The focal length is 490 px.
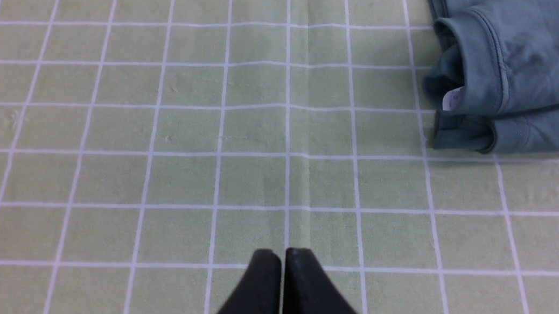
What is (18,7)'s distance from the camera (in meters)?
0.40

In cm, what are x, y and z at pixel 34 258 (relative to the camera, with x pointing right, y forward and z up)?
(-15.3, 30.3, -6.4)

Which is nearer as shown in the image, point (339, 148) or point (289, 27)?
point (339, 148)

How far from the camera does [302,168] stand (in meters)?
0.33

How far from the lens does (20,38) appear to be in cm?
38.6

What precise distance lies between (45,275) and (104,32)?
0.20m

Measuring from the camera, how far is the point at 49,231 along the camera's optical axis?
0.31 metres

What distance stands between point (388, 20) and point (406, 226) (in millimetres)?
175

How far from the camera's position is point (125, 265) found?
301 mm

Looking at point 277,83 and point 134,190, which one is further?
point 277,83

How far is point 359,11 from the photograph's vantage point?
0.40m

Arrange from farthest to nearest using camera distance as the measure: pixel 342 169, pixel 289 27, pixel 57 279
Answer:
pixel 289 27, pixel 342 169, pixel 57 279

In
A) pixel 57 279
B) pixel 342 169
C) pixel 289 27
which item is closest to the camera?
pixel 57 279

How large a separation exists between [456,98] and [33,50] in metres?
0.32

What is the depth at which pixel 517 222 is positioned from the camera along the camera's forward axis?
316 millimetres

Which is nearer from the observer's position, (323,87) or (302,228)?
(302,228)

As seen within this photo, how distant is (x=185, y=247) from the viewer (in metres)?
0.31

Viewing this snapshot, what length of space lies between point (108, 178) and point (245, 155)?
9.4 centimetres

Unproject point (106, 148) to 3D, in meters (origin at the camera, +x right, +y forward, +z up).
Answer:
(-0.121, 0.339, 0.006)

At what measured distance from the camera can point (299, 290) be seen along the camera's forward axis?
0.305 feet

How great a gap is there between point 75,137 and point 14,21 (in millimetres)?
129

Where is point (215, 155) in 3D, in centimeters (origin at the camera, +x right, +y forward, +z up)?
(-4.5, 33.7, 0.1)

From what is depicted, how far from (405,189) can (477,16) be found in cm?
13.3
